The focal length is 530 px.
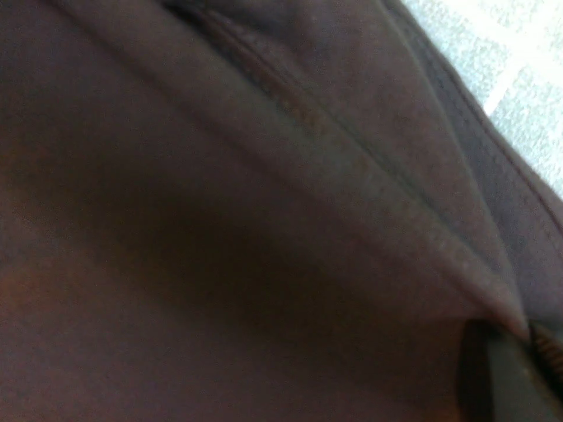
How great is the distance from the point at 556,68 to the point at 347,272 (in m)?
0.076

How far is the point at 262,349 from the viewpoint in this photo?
0.132 metres

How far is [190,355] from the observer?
13.2cm

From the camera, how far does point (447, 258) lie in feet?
0.403

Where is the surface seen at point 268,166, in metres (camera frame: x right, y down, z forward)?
(-0.003, -0.011, 0.128)

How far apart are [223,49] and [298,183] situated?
36mm

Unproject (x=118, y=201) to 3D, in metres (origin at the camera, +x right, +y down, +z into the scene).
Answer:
(-0.039, -0.002, 0.131)

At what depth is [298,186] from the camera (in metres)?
0.127

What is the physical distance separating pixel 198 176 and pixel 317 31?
1.76 inches

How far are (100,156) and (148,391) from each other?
58 millimetres

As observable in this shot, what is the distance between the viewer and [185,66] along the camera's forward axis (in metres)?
0.126

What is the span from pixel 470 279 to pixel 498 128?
4.0cm

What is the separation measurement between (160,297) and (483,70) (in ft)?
0.324

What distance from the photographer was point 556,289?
125mm

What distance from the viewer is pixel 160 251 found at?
13.1cm

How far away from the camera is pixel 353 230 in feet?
0.417

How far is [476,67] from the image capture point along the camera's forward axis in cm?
13.3

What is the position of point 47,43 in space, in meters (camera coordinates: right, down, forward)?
(-0.055, -0.039, 0.131)
